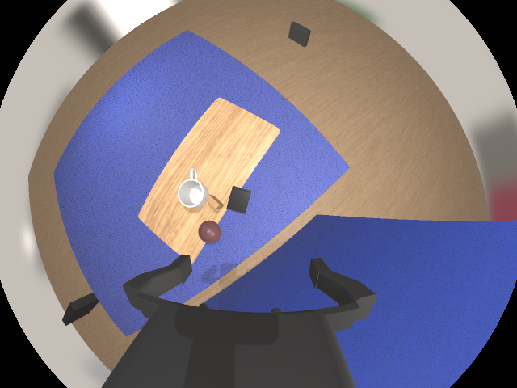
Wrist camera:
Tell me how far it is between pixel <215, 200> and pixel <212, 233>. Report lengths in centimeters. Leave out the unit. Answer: 8.8
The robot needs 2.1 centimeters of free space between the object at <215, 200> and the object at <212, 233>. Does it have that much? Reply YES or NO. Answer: YES
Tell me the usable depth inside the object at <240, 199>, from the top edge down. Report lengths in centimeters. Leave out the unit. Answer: 0.8
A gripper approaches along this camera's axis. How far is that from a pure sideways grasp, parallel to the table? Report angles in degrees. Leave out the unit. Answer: 85
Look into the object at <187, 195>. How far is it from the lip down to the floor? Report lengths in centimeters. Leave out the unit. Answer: 6.5
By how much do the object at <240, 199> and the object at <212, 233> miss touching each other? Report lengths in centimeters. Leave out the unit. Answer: 5.2
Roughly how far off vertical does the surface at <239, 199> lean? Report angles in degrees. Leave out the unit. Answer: 90
